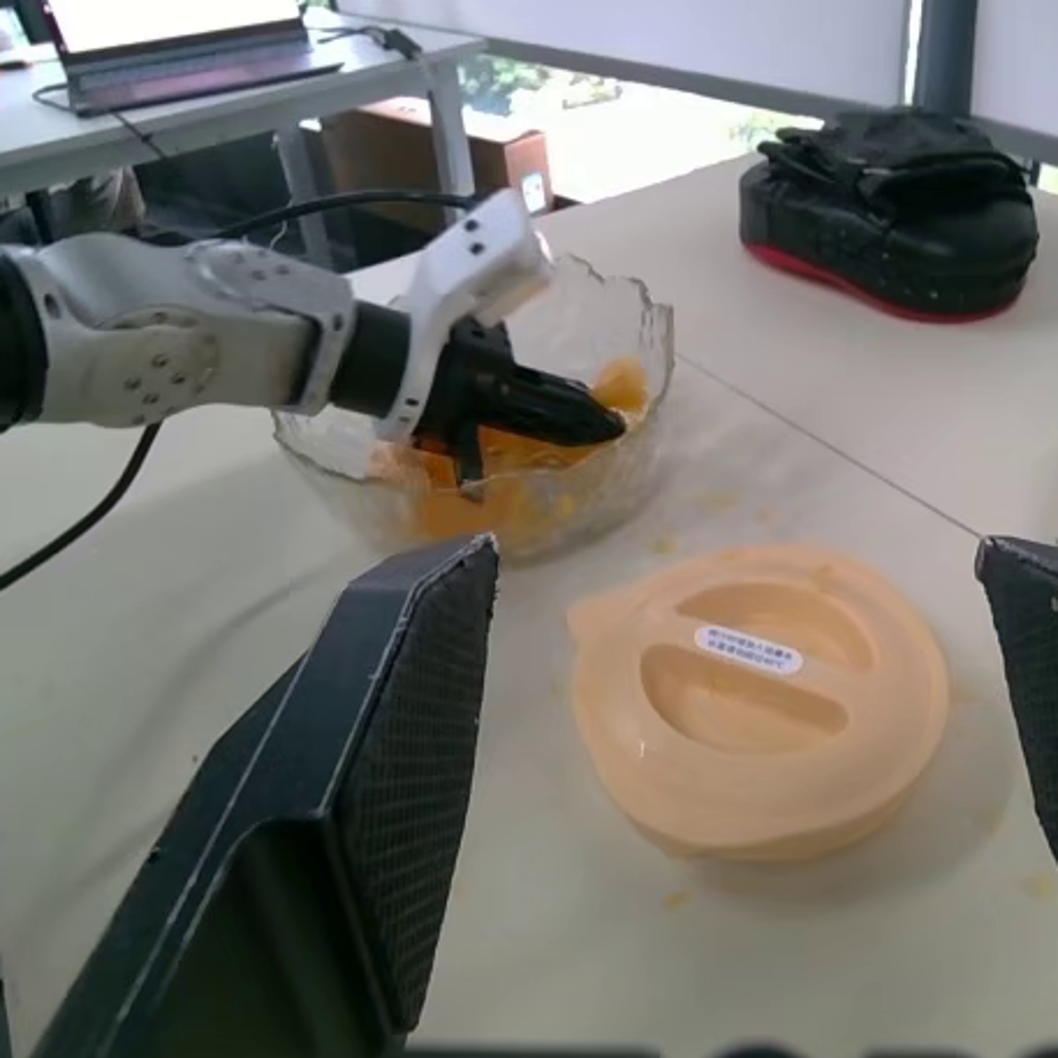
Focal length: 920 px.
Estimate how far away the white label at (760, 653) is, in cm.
32.3
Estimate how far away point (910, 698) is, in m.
0.309
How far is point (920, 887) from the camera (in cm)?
27.4
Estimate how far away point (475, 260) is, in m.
0.342
